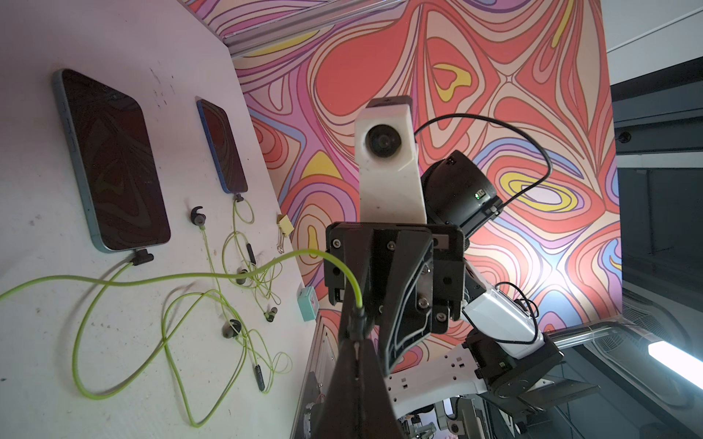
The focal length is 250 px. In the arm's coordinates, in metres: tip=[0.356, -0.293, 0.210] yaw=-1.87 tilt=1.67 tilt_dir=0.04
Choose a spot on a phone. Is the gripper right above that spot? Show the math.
Phone: at (101, 115)
Going straight down, the gripper lands: left of the picture
Gap right in the picture ≈ -0.180 m (measured parallel to the ground, though from here the point appears right of the landing spot)
Gap up in the picture ≈ 0.141 m
Picture right, in the arm's axes = (cos(yaw), sin(yaw)) = (cos(-1.87), sin(-1.87)) = (-0.295, -0.956)
Picture up, in the arm's axes = (-sin(yaw), cos(yaw)) = (0.956, -0.295)
Move = gap right · picture right + gap up · picture up = -0.180 · (-0.295, -0.956) + 0.141 · (0.956, -0.295) = (0.188, 0.130) m
New position = tip + move = (0.356, -0.293) + (0.188, 0.130) = (0.544, -0.163) m
Distance to move = √(0.188² + 0.130²) = 0.229 m
Lined up (within 0.02 m)? 0.229 ≥ 0.02, so no
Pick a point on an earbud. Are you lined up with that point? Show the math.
Earbud: at (196, 217)
Going straight down, the gripper lands: left of the picture
Gap right in the picture ≈ -0.078 m (measured parallel to the ground, though from here the point appears right of the landing spot)
Gap up in the picture ≈ 0.218 m
Picture right, in the arm's axes = (cos(yaw), sin(yaw)) = (cos(-1.87), sin(-1.87)) = (-0.295, -0.956)
Picture up, in the arm's axes = (-sin(yaw), cos(yaw)) = (0.956, -0.295)
Move = gap right · picture right + gap up · picture up = -0.078 · (-0.295, -0.956) + 0.218 · (0.956, -0.295) = (0.231, 0.010) m
New position = tip + move = (0.356, -0.293) + (0.231, 0.010) = (0.587, -0.283) m
Distance to move = √(0.231² + 0.010²) = 0.231 m
Lined up (within 0.02 m)? 0.231 ≥ 0.02, so no
